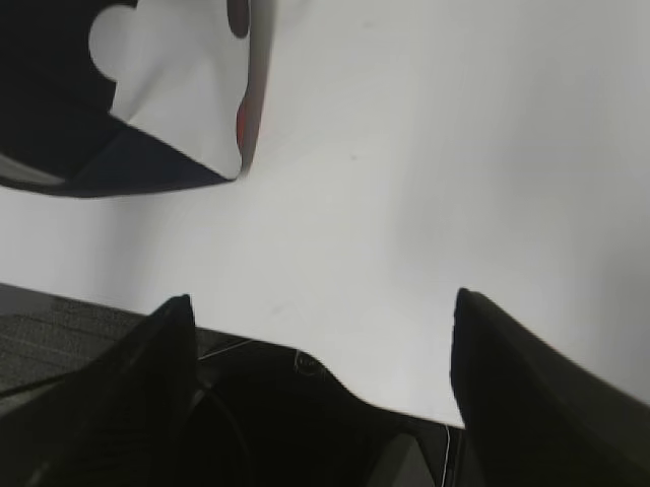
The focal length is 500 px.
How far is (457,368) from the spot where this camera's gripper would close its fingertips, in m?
0.03

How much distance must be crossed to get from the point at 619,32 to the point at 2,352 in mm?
1724

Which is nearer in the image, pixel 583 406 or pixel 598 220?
pixel 583 406

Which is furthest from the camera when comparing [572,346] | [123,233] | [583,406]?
[123,233]

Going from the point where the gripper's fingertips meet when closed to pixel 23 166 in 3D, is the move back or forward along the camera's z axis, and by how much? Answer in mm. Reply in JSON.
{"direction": "forward", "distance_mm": 145}

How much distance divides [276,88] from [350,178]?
92 millimetres

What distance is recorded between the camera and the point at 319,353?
35.0 centimetres

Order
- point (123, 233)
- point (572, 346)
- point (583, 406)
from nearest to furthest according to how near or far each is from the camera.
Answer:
point (583, 406) < point (572, 346) < point (123, 233)

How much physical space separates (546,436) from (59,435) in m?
0.07

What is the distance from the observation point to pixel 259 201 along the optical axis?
1.228ft

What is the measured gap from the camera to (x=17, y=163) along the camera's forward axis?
0.26 m

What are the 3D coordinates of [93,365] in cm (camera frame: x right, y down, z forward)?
(-4.0, 2.4, 8.7)

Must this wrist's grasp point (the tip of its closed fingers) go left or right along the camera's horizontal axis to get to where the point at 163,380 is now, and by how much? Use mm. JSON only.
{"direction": "left", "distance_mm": 31}

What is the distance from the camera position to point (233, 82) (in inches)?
13.61

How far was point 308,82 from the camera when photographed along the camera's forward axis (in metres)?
0.37

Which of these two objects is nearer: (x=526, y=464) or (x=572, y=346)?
(x=526, y=464)

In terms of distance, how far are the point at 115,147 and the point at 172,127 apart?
0.04 meters

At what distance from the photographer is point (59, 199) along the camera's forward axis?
1.404 feet

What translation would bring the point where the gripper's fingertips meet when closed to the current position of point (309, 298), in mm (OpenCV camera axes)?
(-12, 28, 235)

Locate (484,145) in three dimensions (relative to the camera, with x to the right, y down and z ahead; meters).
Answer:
(0.104, -0.052, 0.329)

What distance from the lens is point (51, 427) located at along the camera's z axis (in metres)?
0.07

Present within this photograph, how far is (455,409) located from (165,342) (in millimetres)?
268

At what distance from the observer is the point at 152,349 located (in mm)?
93

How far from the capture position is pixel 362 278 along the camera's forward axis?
13.62 inches

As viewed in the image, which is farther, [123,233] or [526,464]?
[123,233]

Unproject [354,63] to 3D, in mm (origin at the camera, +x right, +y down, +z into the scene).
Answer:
(20, -117, 362)

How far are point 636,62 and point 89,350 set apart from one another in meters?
1.46
